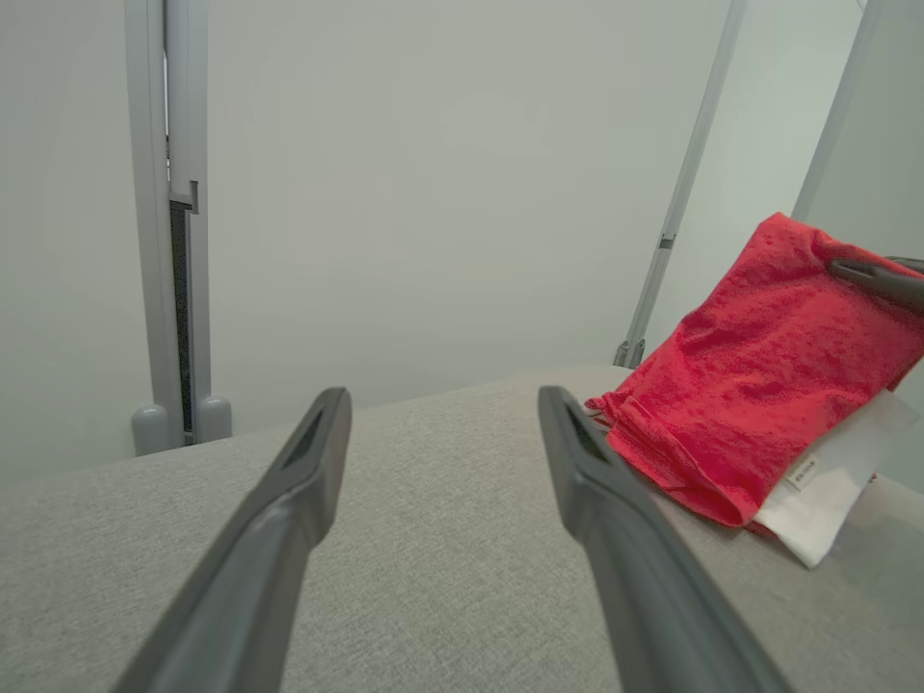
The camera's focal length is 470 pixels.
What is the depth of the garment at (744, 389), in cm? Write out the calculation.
True span ~ 20.5 cm
Edges: (655, 482), (876, 255)
Span in the image = sqrt((876 - 655)**2 + (482 - 255)**2) = 317 px
Depth = focal length * true span / span in the image = 470 * 20.5 / 317 = 30.4 cm
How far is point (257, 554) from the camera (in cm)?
6.5
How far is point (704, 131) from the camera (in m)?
1.036
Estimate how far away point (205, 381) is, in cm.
59.5
